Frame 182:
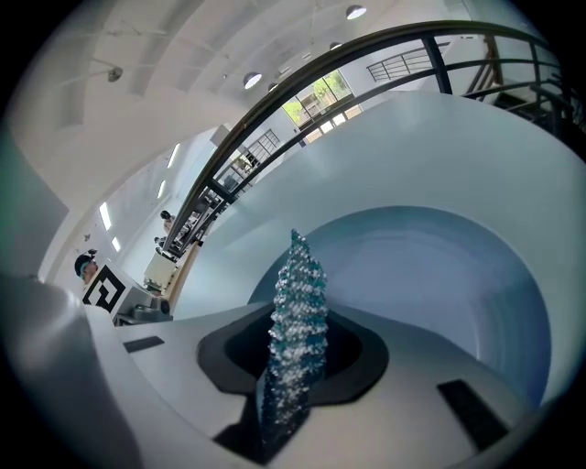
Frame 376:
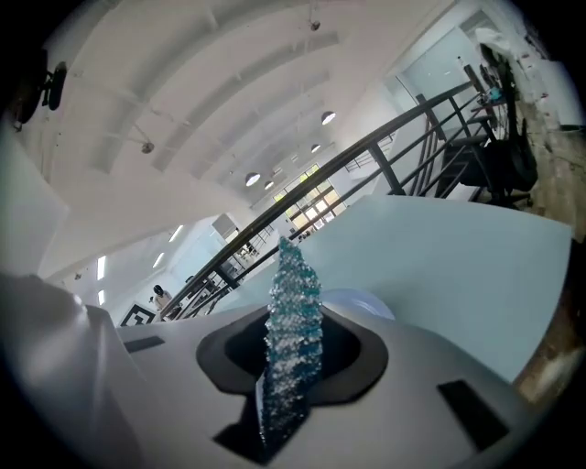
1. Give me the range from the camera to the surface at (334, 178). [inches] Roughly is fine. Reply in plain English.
Close to 259 inches.
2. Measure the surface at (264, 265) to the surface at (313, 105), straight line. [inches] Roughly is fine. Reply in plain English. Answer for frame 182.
Close to 270 inches.
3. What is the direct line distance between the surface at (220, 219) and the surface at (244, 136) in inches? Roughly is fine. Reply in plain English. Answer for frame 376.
I'd say 131 inches.
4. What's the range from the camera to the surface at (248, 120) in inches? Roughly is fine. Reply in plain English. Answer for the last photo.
The depth is 122 inches.
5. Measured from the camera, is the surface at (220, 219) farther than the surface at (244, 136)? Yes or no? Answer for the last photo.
Yes.
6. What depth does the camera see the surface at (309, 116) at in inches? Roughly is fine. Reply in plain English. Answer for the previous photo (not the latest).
Roughly 193 inches.
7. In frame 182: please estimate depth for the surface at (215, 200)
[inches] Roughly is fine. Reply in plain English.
Approximately 104 inches.
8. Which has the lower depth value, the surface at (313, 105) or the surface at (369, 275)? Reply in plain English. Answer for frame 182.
It looks like the surface at (369, 275) is nearer.
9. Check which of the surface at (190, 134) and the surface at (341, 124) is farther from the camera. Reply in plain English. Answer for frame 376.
The surface at (341, 124) is more distant.
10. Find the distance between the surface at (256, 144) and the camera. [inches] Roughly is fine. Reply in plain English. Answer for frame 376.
Roughly 164 inches.
